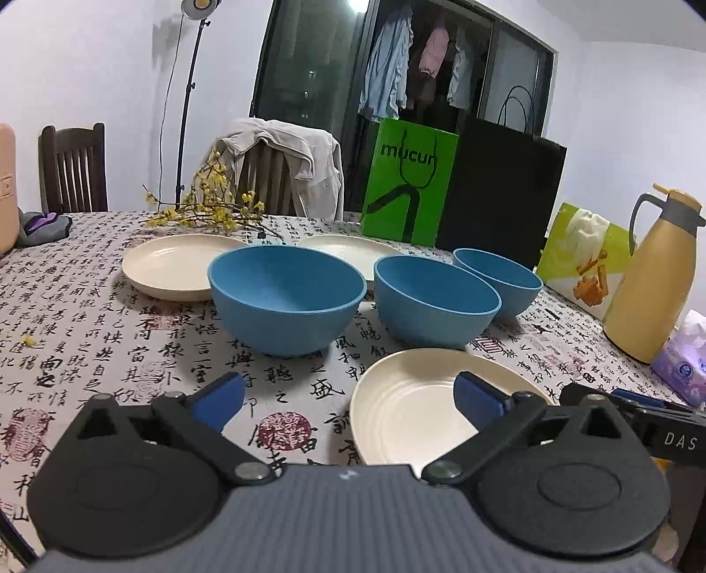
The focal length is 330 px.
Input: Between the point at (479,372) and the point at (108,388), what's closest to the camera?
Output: The point at (108,388)
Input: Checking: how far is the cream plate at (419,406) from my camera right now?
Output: 0.278 metres
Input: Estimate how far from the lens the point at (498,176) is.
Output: 0.665 metres
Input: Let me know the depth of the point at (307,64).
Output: 1.775 metres
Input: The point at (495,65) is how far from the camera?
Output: 2.013 metres
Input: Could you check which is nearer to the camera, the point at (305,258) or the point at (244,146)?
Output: The point at (305,258)
